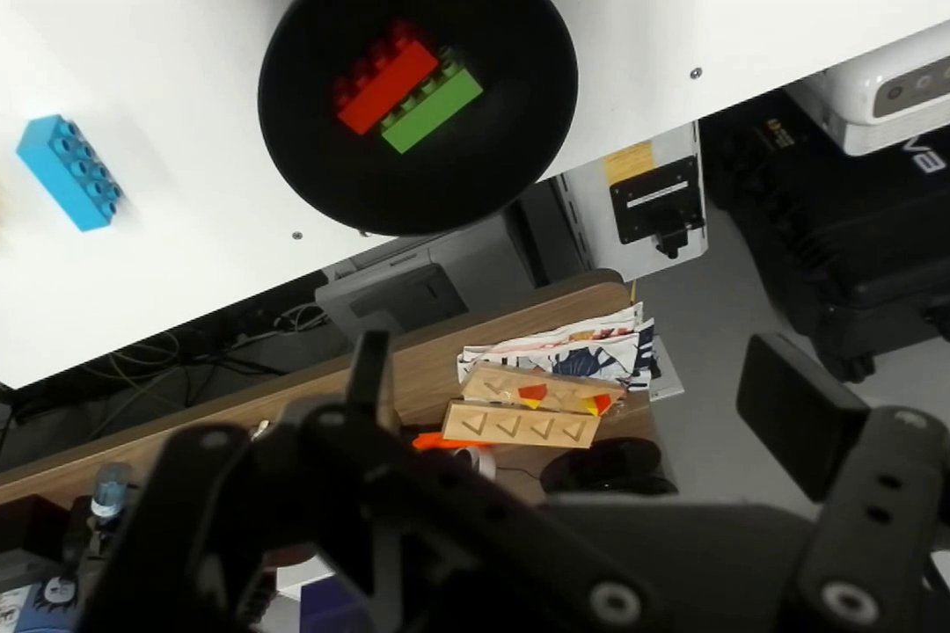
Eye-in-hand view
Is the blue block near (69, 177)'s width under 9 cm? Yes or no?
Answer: yes
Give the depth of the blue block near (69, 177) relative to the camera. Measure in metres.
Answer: The depth is 0.381 m.
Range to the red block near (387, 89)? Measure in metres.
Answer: The red block near (387, 89) sits about 0.364 m away.
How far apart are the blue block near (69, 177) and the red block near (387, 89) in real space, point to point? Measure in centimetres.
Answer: Approximately 19.5 cm.
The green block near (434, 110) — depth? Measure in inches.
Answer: It's 15.0 in away.
